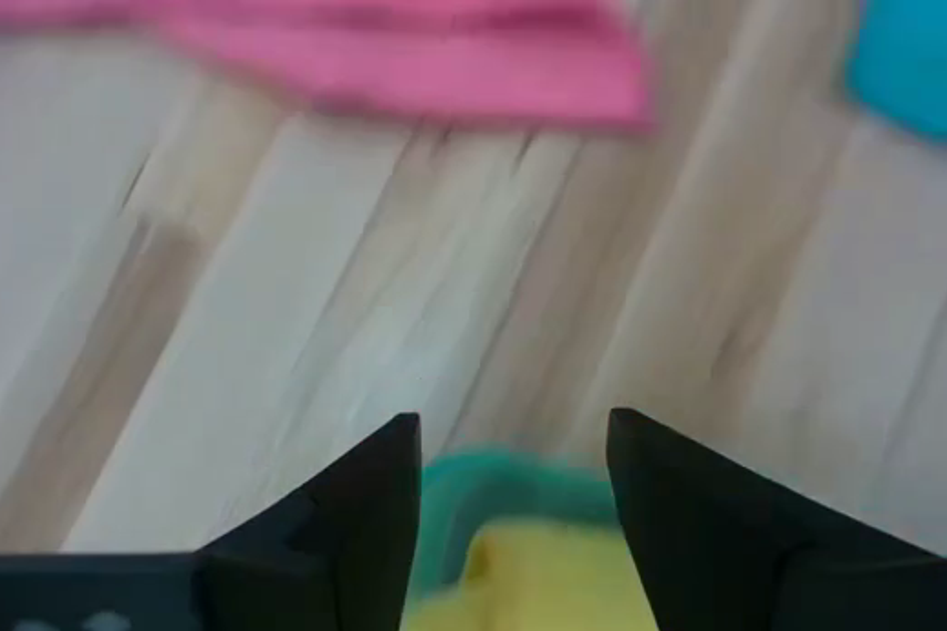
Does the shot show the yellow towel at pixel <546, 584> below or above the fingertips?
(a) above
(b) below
(b)
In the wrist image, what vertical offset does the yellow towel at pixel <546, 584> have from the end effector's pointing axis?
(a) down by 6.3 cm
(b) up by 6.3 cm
(a)
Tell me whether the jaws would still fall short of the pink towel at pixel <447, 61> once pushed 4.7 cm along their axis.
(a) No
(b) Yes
(b)
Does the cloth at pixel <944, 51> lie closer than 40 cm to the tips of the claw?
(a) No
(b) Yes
(b)
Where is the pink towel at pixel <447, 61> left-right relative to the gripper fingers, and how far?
Left by 1.3 cm
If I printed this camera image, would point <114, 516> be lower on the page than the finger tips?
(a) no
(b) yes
(b)
